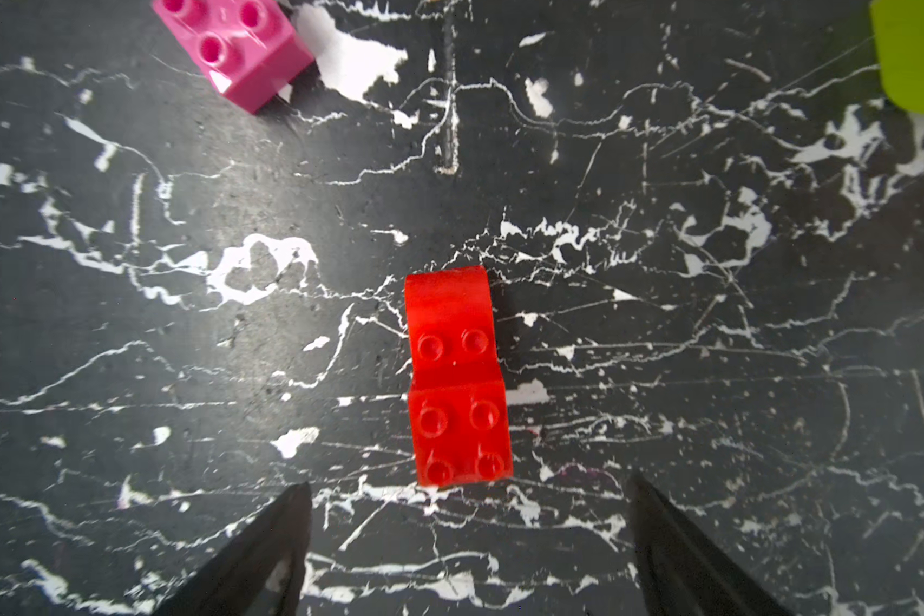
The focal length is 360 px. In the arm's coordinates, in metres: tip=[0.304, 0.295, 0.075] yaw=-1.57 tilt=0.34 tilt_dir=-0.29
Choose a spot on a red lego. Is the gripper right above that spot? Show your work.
Red lego: pixel (456, 398)
Where the gripper would land: (467, 447)
Offset right in the image: about -0.004 m
Offset up in the image: about 0.016 m
Image right, in the arm's axes = (cos(yaw), sin(yaw)) = (cos(-1.57), sin(-1.57)) = (0.001, -1.000)
Image up, in the arm's axes = (-sin(yaw), cos(yaw)) = (1.000, 0.001)
Move = offset right * image right + offset up * image up = -0.004 * (0.001, -1.000) + 0.016 * (1.000, 0.001) = (0.016, 0.004) m
New position = tip + move = (0.304, 0.295) + (0.016, 0.004) = (0.320, 0.299) m
Length of the move = sqrt(0.016^2 + 0.004^2) = 0.016 m
Lined up (within 0.02 m)? 0.016 < 0.02, so yes
